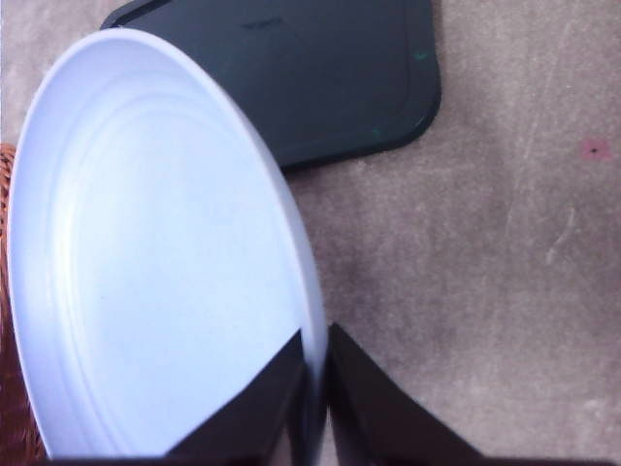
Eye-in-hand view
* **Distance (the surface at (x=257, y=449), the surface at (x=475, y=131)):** 17.0 cm.
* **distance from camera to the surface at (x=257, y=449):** 6.6 cm.
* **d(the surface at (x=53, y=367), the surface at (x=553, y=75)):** 26.4 cm.
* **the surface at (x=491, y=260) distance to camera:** 18.2 cm.
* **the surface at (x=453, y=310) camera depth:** 18.6 cm.
